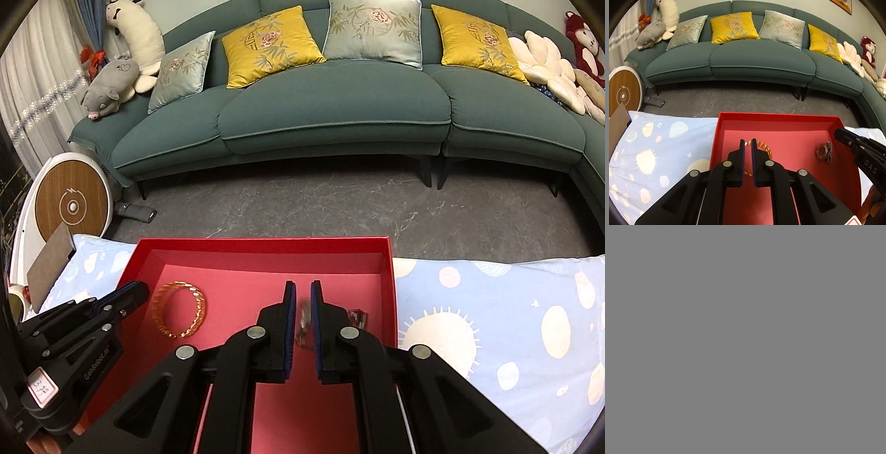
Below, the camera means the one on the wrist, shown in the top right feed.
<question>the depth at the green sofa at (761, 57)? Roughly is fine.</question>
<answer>Estimated at 22 inches.</answer>
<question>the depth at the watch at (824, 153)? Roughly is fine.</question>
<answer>Estimated at 6 inches.</answer>
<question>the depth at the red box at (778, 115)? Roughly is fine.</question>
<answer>Estimated at 6 inches.</answer>
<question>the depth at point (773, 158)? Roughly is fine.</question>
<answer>Estimated at 6 inches.</answer>
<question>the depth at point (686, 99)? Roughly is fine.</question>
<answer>Estimated at 32 inches.</answer>
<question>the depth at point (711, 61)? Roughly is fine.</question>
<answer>Estimated at 23 inches.</answer>
